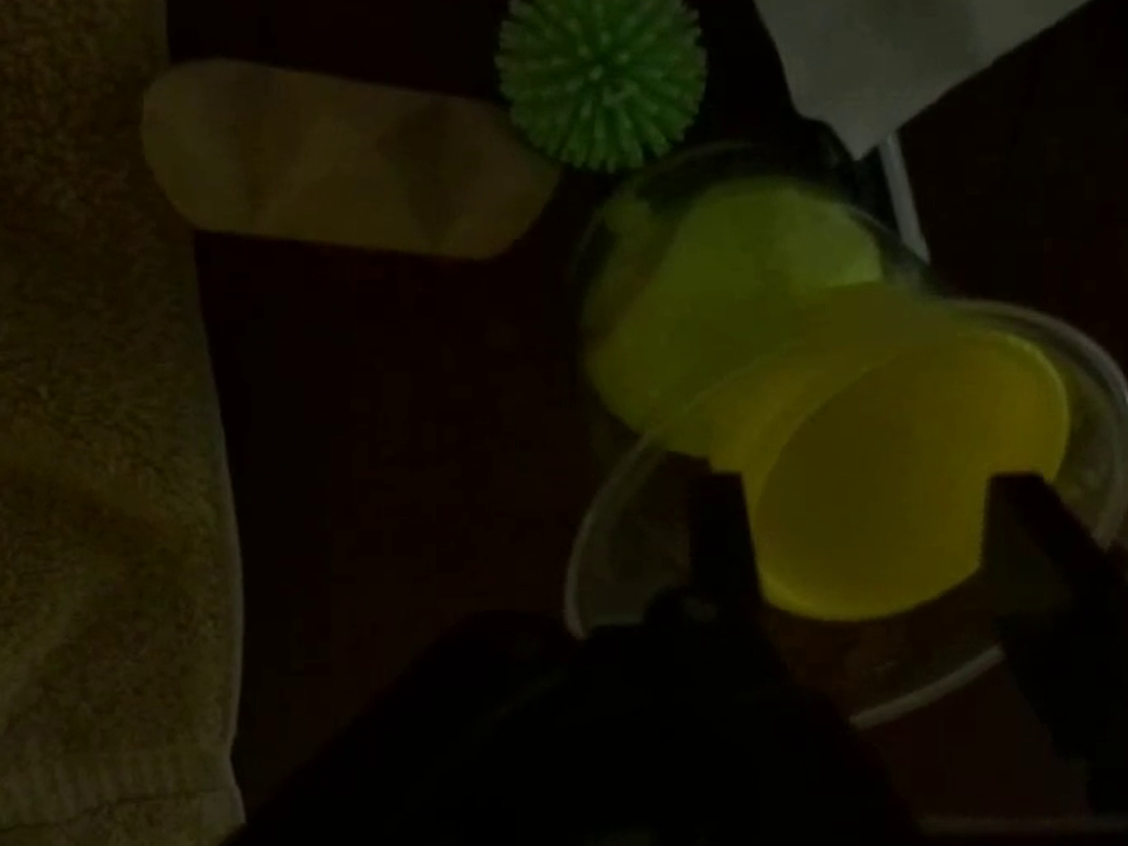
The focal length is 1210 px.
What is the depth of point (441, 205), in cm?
23.5
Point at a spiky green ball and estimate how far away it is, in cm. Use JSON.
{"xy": [600, 60], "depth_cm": 22.1}
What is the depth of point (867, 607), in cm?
19.5
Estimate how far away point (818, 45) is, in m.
0.22
